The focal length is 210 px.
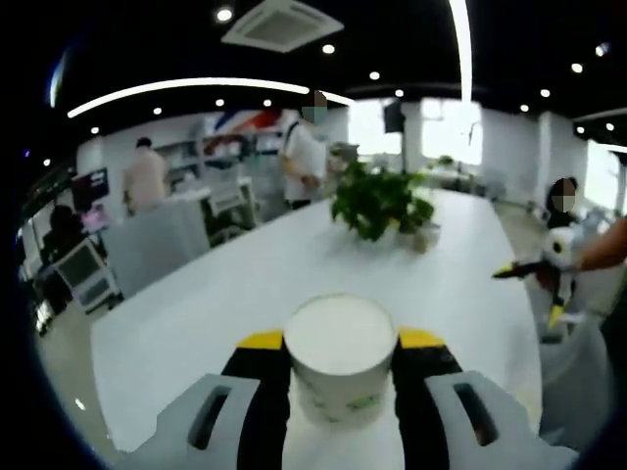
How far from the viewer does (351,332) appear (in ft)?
0.289

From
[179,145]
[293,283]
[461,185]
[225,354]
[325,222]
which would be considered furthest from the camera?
[179,145]

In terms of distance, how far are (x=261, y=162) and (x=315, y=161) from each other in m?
3.850

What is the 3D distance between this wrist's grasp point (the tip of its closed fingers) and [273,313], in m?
0.420

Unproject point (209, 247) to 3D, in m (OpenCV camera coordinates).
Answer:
(-1.639, 0.081, 2.378)

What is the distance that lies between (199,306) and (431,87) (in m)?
5.230

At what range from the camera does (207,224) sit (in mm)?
2384

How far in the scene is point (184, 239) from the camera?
0.730 meters

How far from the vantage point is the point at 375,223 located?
67.0 centimetres

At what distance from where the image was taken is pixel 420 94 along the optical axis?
4191 millimetres

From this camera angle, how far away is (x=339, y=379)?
74 mm

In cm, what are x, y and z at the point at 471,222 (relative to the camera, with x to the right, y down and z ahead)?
(77.2, -10.3, 99.4)

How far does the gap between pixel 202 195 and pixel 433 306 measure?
2.670m

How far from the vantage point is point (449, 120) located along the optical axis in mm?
4086

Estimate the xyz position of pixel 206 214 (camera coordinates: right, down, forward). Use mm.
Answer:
(-1666, -339, 2328)

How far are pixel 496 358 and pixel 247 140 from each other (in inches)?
216.66

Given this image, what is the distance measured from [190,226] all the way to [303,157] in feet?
2.971

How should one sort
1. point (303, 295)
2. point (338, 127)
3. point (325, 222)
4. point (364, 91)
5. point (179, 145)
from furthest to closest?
point (338, 127) → point (364, 91) → point (179, 145) → point (325, 222) → point (303, 295)

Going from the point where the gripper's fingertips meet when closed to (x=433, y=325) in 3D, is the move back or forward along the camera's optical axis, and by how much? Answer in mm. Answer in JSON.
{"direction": "forward", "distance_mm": 300}

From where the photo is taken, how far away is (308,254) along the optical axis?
2.529 ft

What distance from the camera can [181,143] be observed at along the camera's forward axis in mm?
3370

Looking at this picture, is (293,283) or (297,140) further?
(297,140)

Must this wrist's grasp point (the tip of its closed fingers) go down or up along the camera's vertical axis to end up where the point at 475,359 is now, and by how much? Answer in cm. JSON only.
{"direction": "down", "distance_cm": 20.0}

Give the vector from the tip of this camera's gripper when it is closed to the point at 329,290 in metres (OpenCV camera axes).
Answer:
(-0.011, 0.087, 0.451)

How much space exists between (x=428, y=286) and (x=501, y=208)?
482.1 cm

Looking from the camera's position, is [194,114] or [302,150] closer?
[302,150]

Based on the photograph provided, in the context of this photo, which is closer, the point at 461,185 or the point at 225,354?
the point at 225,354
